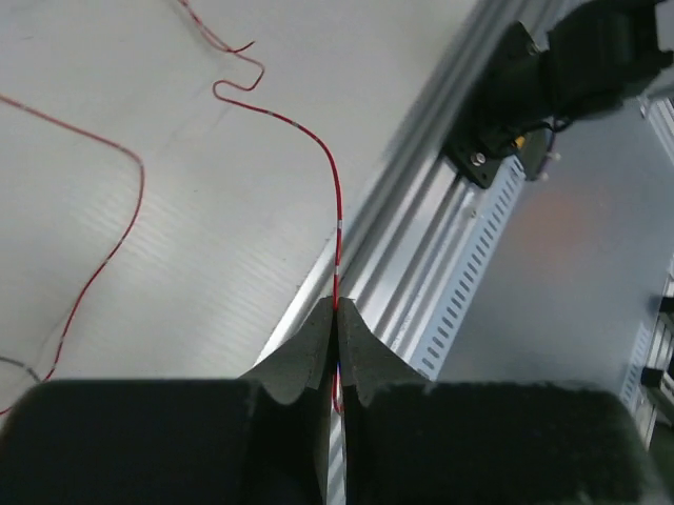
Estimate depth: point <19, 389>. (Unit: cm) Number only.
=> 22.6
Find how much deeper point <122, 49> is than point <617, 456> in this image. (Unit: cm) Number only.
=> 22.7
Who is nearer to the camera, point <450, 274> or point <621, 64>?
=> point <621, 64>
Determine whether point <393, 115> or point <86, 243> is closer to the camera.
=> point <86, 243>
